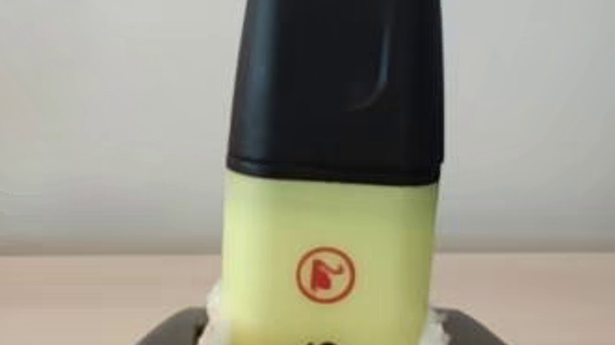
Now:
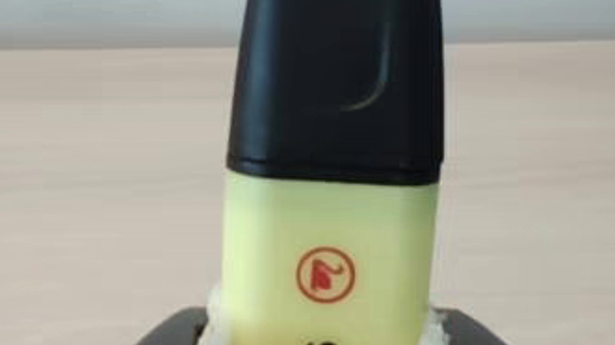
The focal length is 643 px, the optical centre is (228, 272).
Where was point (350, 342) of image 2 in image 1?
moved
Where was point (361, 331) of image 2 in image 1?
moved
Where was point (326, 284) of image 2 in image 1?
moved
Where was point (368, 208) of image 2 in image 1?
moved
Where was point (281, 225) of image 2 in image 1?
moved
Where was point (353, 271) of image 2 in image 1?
moved
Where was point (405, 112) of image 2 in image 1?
on the gripper
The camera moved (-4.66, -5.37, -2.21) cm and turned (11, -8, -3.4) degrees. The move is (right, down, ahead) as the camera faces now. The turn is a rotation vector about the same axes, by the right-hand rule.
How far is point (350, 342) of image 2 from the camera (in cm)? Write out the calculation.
Same point in image 1: it moved, so can't triangulate
Depth by eye ≈ 10.4 cm
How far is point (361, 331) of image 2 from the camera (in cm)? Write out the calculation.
Same point in image 1: it moved, so can't triangulate
Depth by eye ≈ 10.4 cm
